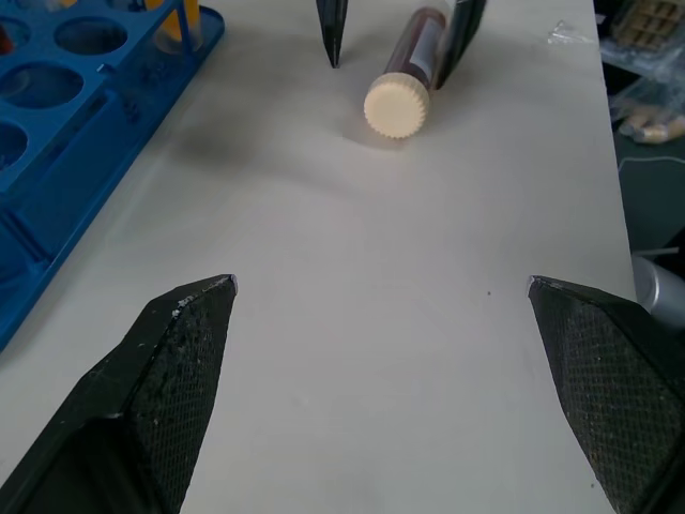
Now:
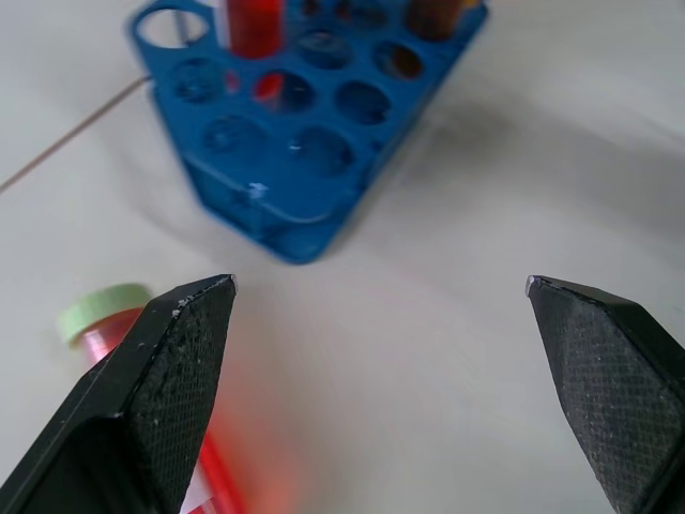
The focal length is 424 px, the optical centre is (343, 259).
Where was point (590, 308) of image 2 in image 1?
on the gripper
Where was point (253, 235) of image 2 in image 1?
out of view
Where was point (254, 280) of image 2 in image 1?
out of view
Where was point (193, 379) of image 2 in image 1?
on the gripper
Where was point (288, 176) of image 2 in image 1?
out of view
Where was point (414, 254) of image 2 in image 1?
hidden
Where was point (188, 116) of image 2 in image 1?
out of view
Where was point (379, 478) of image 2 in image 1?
out of view
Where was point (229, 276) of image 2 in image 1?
on the gripper
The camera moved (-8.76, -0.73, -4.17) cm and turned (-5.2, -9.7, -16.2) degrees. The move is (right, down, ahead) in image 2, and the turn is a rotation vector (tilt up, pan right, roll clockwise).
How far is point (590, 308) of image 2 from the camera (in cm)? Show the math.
Same point in image 1: it moves with the camera, so can't triangulate
Depth: about 7.5 cm
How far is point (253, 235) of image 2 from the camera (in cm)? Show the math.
Same point in image 1: out of view, so can't triangulate
Depth: about 20.1 cm
